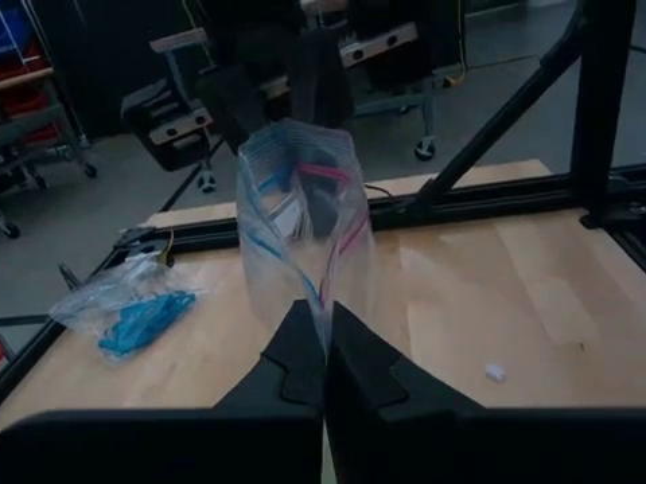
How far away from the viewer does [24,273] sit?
2.37 meters

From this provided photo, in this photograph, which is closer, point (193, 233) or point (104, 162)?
point (193, 233)

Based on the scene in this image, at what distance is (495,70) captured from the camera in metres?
4.12

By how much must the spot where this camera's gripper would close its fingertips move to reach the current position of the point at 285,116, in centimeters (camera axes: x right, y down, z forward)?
(-2.4, -9.9, 16.2)

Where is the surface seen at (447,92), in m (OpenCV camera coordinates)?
(1.051, -1.280, 3.824)

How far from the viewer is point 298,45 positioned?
9.32 inches

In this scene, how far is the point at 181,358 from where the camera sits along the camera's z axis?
1.626 feet

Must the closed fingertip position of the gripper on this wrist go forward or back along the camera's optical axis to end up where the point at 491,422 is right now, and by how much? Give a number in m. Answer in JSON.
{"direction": "back", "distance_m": 0.073}

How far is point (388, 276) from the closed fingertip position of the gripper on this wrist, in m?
0.46

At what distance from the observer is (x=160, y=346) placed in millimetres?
519

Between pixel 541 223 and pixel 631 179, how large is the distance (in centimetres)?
13.9

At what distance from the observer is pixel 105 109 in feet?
14.65

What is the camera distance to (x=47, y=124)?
355.4 centimetres

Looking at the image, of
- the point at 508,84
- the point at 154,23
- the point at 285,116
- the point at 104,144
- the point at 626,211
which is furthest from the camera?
the point at 104,144

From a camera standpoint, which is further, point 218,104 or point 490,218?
point 490,218

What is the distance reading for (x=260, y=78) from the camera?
25.5 centimetres

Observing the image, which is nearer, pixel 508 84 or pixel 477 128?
pixel 477 128

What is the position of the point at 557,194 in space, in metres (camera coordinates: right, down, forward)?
(0.324, -0.066, 0.633)

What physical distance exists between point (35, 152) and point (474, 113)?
352.0cm

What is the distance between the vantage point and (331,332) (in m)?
0.09

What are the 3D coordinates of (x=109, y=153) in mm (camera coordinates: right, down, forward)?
(-2273, -939, 4448)

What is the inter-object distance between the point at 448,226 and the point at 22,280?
252.4 cm

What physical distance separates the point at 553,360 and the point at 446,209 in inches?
11.38

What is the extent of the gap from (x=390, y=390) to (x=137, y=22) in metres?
4.90

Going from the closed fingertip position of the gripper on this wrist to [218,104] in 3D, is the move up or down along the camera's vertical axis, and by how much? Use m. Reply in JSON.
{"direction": "up", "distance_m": 0.097}

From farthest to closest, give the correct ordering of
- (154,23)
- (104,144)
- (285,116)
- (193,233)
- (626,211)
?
(104,144) → (154,23) → (193,233) → (626,211) → (285,116)

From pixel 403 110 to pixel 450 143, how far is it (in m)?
0.87
